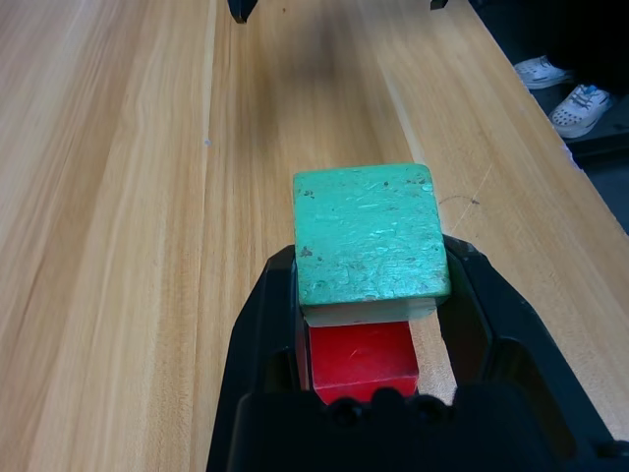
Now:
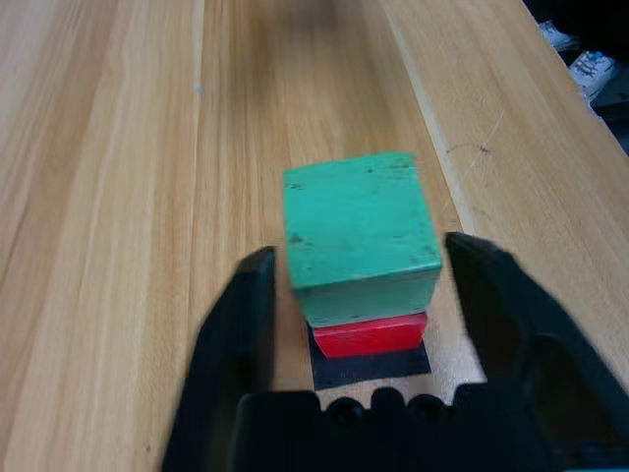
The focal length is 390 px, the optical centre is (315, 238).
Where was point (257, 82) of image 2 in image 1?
[262, 135]
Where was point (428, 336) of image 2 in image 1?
[423, 385]
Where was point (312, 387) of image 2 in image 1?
hidden
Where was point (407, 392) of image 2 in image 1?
hidden
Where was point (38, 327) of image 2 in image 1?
[53, 374]
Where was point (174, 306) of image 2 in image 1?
[182, 353]
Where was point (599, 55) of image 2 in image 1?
[593, 88]
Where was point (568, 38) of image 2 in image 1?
[562, 73]
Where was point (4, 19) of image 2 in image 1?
[29, 75]
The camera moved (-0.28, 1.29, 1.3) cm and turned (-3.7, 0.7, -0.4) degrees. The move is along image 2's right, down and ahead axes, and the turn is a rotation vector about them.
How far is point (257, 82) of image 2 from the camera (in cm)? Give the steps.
Match in image 1: (262, 135)
Lens distortion: small
Corrected for the turn = (262, 135) rotated by (3.7, -0.7, 0.4) degrees = (257, 107)
Parallax in y = 107 − 82 = 25 px
Pixels from centre = 107 − 238 = -131 px
Depth = (focal length × move down − pixels from centre × move ahead) / parallax = (390 × 1.29 − (-131) × 1.3) / 25 = (503.1 − (-170.3)) / 25 = 673.4 / 25 = 26.9 cm
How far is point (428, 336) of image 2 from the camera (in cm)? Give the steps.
Match in image 1: (423, 385)
Lens distortion: small
Corrected for the turn = (423, 385) rotated by (3.7, -0.7, 0.4) degrees = (415, 357)
Parallax in y = 357 − 336 = 21 px
Pixels from centre = 357 − 238 = 119 px
Depth = (focal length × move down − pixels from centre × move ahead) / parallax = (390 × 1.29 − 119 × 1.3) / 21 = (503.1 − 154.7) / 21 = 348.4 / 21 = 16.6 cm
